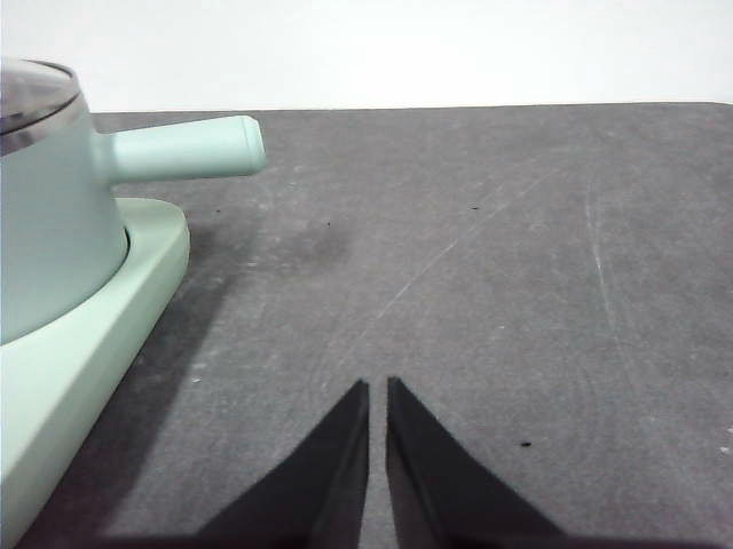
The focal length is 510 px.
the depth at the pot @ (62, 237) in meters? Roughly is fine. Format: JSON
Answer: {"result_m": 0.24}
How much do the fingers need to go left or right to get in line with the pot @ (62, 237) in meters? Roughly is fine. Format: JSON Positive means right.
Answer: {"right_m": -0.14}
